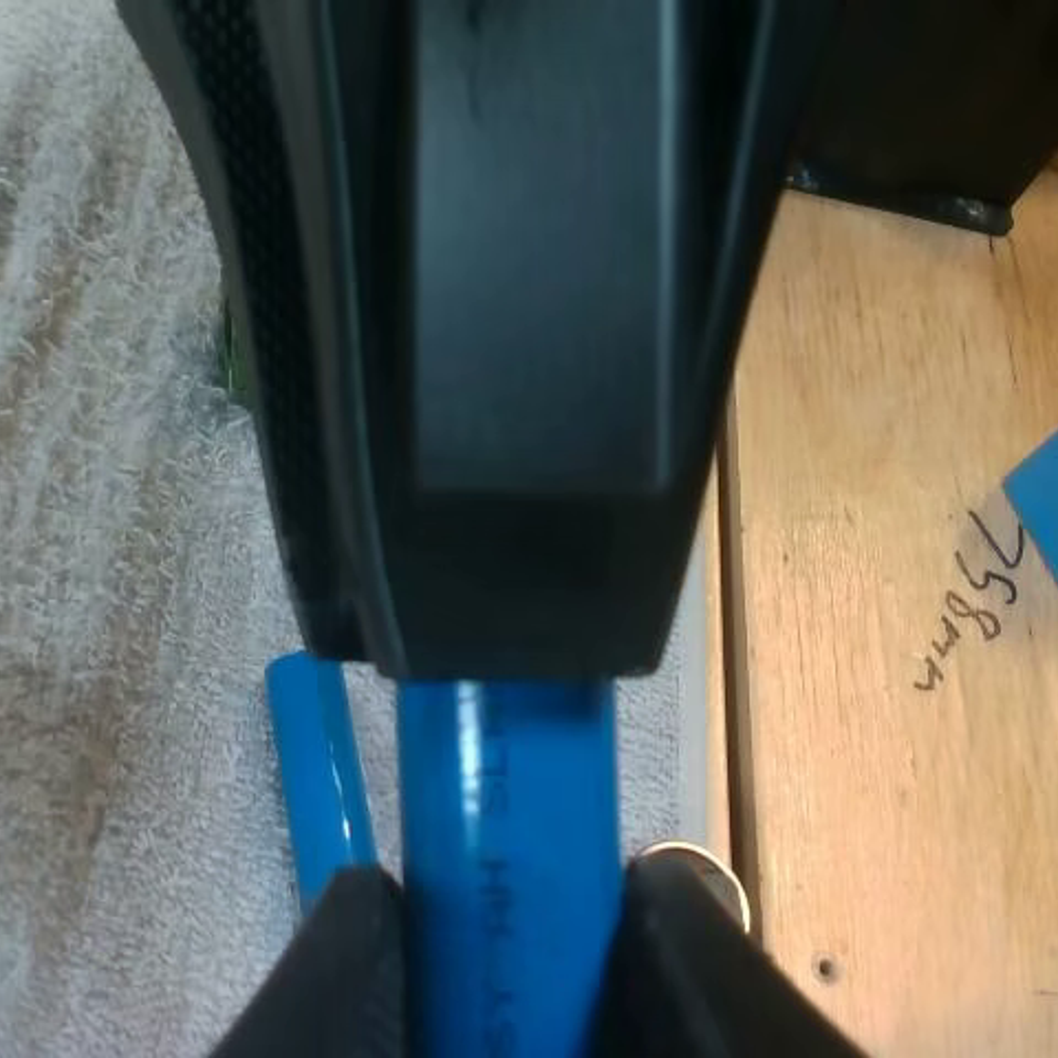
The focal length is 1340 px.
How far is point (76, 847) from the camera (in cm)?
28.9
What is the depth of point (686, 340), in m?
0.08
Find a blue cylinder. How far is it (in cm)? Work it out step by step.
Location: (501, 882)
Edges: (406, 873), (619, 864)
Span in the image = sqrt((619 - 406)**2 + (873 - 864)**2) = 213 px
Actual span ~ 1.5 cm
Distance = focal length * actual span / span in the image = 1340 * 1.5 / 213 = 9.4 cm
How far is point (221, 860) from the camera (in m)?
0.29
